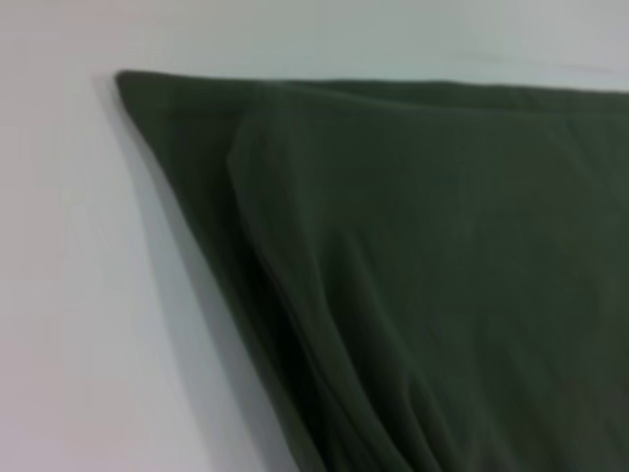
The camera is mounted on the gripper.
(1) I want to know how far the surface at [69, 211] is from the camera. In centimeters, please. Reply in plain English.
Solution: That's 22.4cm.
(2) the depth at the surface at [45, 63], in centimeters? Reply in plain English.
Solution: The surface at [45, 63] sits about 25.4cm away.
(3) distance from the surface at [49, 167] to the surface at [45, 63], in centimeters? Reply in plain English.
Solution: About 5.4cm, straight-line.
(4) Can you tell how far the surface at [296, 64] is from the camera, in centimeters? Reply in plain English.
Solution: Maybe 31.9cm.
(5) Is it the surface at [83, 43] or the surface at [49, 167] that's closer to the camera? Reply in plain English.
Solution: The surface at [49, 167] is closer to the camera.
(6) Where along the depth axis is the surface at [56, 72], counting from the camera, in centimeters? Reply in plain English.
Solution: Roughly 25.4cm from the viewpoint.
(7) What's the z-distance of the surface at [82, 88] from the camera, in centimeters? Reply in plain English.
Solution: Approximately 25.5cm.
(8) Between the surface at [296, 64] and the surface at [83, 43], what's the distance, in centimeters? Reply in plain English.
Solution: It's about 10.7cm.
